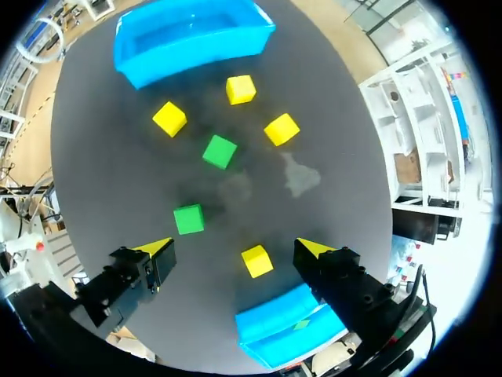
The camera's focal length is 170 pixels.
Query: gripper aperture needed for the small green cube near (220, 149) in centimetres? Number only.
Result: 2.9
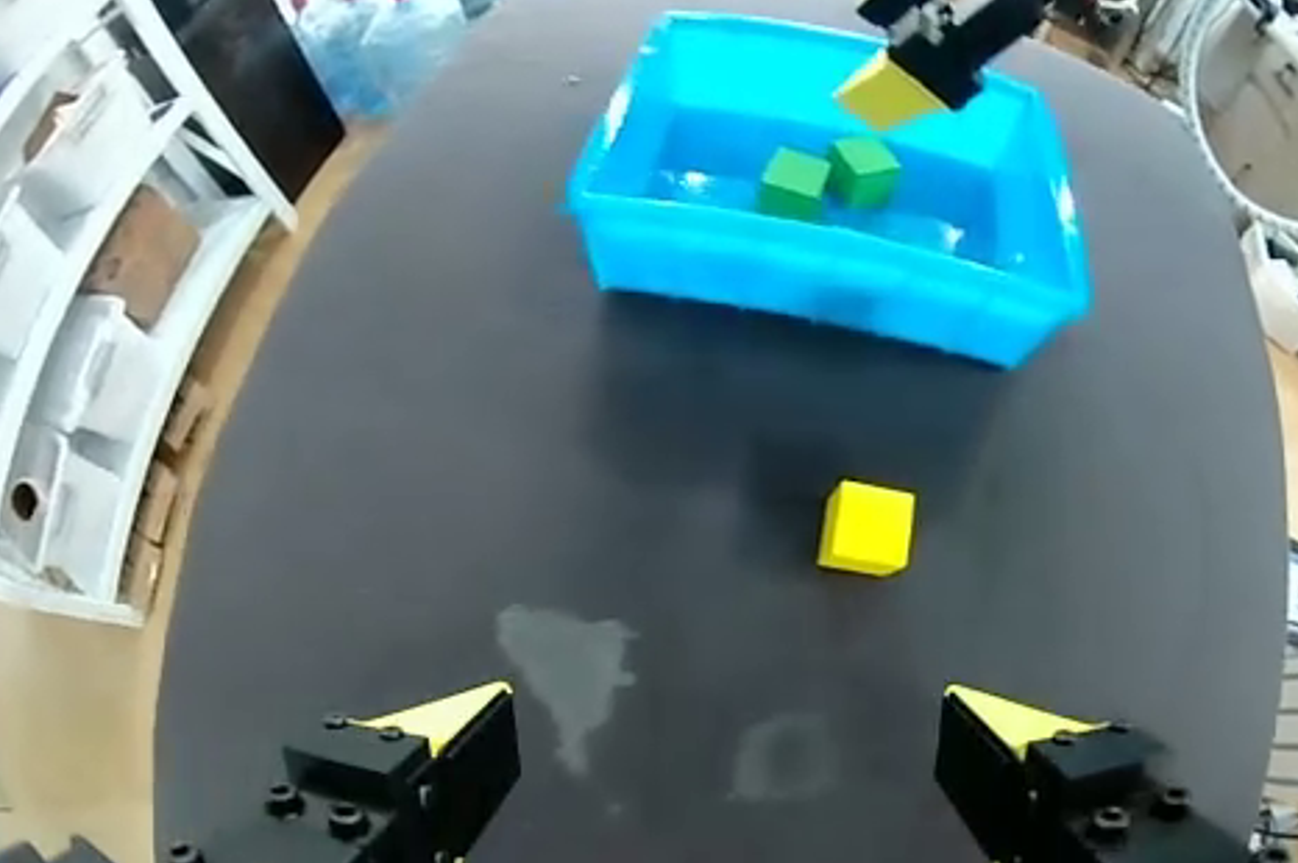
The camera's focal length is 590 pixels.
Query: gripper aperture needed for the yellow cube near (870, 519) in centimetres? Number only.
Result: 3.4
